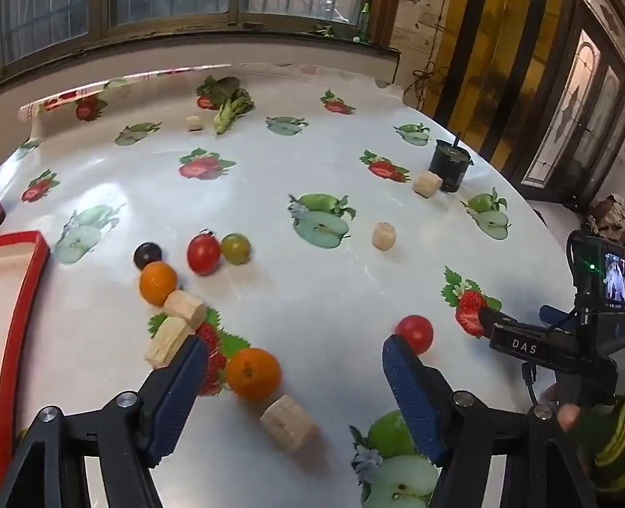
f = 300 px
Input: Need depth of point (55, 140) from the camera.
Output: Around 0.403 meters.
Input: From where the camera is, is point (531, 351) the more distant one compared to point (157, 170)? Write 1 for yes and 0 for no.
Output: 0
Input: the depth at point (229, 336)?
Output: Around 0.214 meters.
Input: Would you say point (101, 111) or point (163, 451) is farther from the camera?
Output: Point (101, 111).
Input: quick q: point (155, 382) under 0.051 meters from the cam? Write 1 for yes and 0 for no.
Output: 0
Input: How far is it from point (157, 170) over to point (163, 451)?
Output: Around 0.381 meters.
